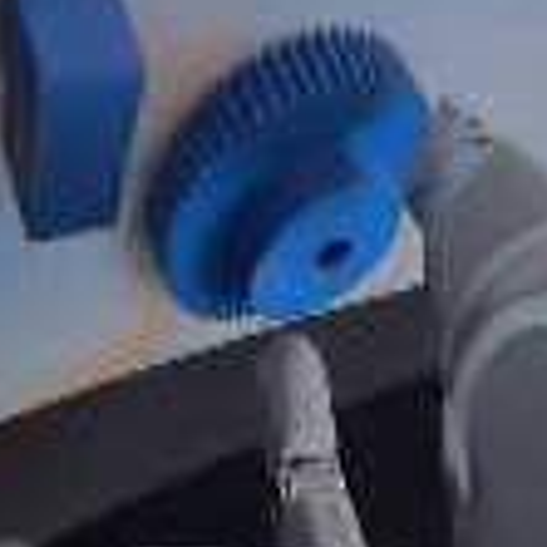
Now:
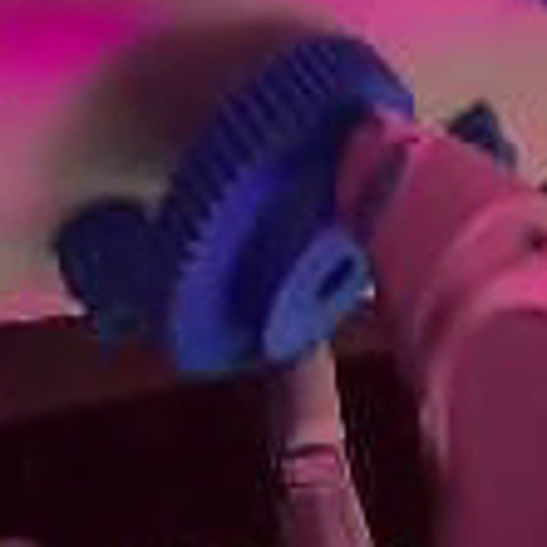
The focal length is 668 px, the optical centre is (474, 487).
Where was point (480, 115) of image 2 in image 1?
out of view
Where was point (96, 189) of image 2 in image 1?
out of view
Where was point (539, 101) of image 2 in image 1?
out of view
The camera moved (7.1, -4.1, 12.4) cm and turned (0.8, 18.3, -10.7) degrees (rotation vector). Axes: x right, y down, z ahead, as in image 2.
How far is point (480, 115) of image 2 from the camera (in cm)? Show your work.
In image 1: out of view, so can't triangulate
Depth by eye ≈ 16.4 cm
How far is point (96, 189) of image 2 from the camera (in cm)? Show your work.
In image 1: out of view, so can't triangulate
Depth by eye ≈ 12.0 cm
